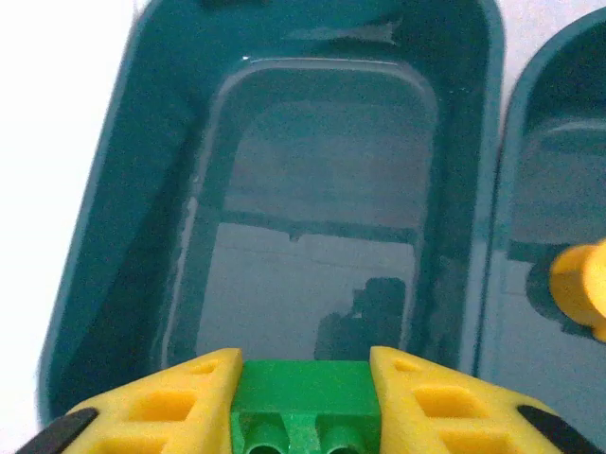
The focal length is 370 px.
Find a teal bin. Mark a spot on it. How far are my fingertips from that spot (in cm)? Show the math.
Where the fingertips would meet: pixel (304, 368), depth: about 9.3 cm
Teal bin: pixel (287, 205), depth: about 21.1 cm
Ahead = object depth - fingertip depth = 21.1 - 9.3 = 11.8 cm
Right of the fingertips: about -0.8 cm
Down from the fingertips: about -4.8 cm
Total distance = sqrt(ahead^2 + right^2 + down^2) = sqrt(11.8^2 + (-0.8)^2 + (-4.8)^2) = 12.8 cm
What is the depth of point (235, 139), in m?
0.224
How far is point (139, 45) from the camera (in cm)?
17.6
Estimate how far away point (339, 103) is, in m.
0.214
